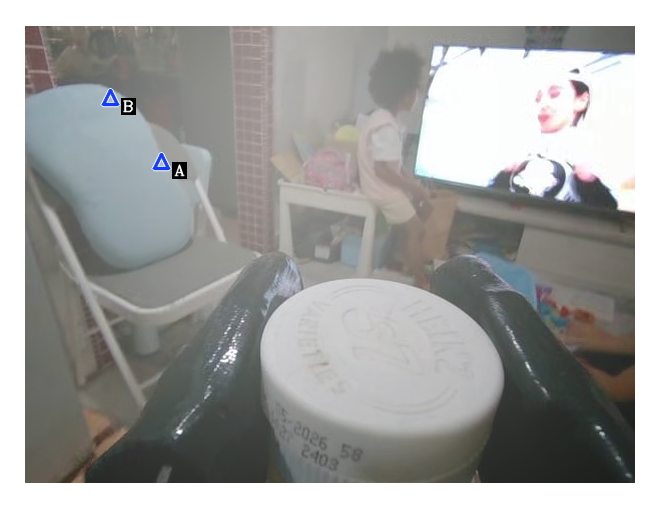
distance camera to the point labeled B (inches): 39.6
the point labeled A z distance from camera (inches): 42.1
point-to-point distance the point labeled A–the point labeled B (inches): 7.4
